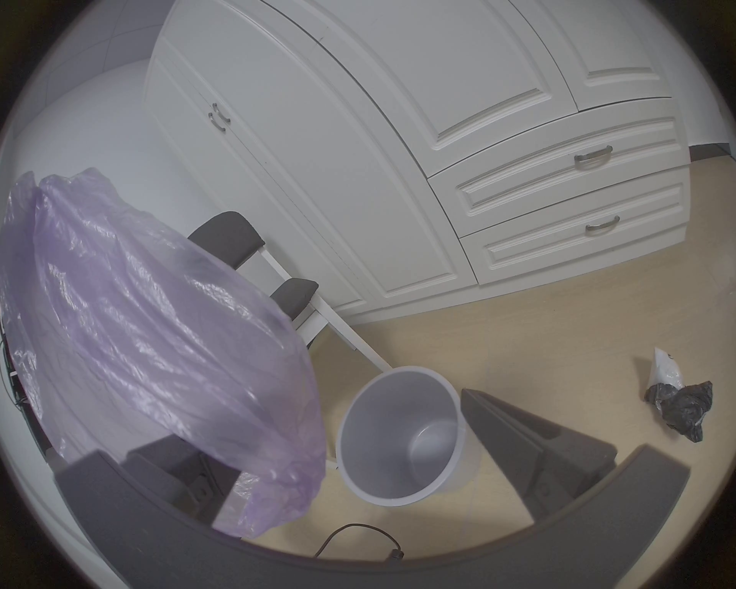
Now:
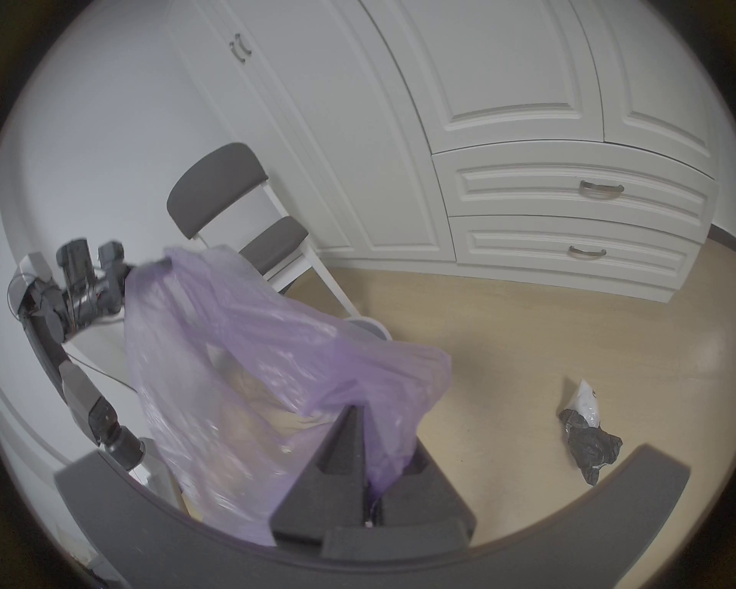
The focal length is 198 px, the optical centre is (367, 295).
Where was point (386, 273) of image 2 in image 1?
[406, 318]
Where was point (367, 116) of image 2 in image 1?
[354, 158]
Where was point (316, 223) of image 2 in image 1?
[321, 283]
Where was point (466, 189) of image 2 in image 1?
[470, 203]
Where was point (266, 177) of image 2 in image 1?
[263, 243]
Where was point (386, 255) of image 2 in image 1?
[402, 299]
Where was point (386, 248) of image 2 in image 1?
[400, 291]
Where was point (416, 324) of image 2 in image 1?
[456, 362]
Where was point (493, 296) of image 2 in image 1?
[528, 307]
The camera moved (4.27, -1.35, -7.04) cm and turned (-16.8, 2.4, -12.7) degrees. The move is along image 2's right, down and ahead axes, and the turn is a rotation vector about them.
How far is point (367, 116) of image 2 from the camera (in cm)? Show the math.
Same point in image 1: (354, 158)
Lens distortion: too large to triangulate
Depth by eye ≈ 40.2 cm
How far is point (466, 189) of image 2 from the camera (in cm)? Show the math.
Same point in image 1: (470, 203)
Lens distortion: too large to triangulate
Depth by eye ≈ 43.9 cm
